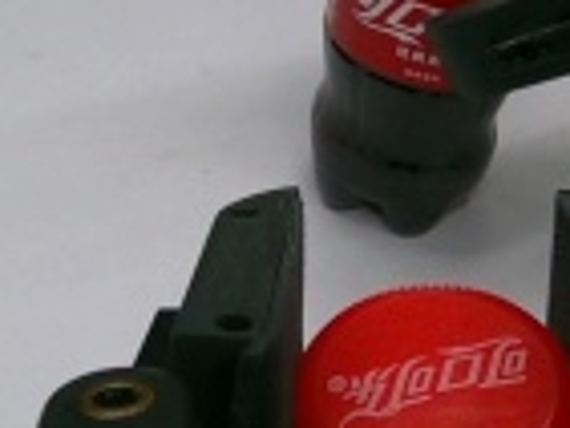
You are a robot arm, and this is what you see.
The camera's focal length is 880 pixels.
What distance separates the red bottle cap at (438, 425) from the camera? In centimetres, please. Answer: 8.2 cm
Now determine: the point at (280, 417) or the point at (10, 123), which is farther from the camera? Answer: the point at (10, 123)
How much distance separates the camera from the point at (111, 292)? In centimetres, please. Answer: 26.8 cm
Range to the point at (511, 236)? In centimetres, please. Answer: 29.8 cm
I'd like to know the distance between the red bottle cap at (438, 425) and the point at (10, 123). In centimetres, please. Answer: 26.0 cm
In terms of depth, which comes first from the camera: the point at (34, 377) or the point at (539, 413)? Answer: the point at (539, 413)
